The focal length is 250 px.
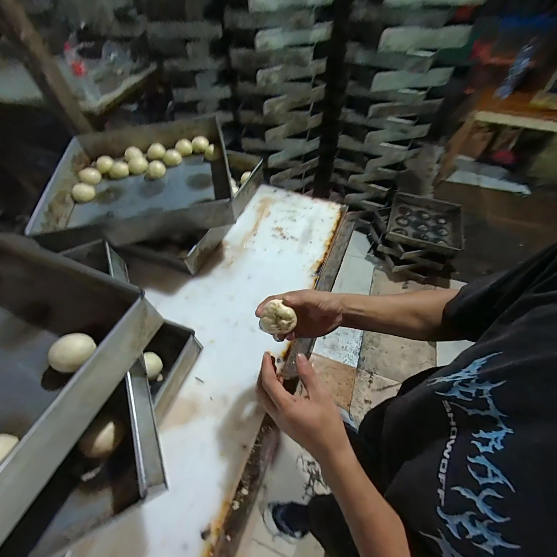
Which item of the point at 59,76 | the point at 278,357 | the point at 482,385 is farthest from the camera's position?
the point at 59,76

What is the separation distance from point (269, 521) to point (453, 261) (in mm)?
1802

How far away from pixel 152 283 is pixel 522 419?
0.617 m

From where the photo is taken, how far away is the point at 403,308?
0.394 m

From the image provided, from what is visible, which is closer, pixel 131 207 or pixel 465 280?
pixel 131 207

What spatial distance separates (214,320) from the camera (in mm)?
514

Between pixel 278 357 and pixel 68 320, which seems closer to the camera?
pixel 68 320

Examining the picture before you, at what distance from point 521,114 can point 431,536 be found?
2.877 meters

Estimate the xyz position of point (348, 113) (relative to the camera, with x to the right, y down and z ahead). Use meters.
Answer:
(0.403, -0.946, 1.416)

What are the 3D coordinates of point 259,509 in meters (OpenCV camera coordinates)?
(-0.081, 0.981, 1.044)

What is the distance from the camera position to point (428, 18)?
44.09 inches

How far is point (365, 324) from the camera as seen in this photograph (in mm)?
397

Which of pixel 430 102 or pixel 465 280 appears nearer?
pixel 430 102

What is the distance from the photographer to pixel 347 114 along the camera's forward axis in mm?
1417

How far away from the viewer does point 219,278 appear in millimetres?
580

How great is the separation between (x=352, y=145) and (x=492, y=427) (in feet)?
5.343

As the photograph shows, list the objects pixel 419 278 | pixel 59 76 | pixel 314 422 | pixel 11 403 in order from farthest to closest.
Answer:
1. pixel 419 278
2. pixel 59 76
3. pixel 11 403
4. pixel 314 422

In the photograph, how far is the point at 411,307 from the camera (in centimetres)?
39.6

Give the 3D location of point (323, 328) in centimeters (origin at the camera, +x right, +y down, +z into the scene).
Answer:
(6.8, 7.5, 36.9)

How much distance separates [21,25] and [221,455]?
178.5 centimetres

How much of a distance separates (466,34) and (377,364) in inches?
65.87

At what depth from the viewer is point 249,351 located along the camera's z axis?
0.476 metres

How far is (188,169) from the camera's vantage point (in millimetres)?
716
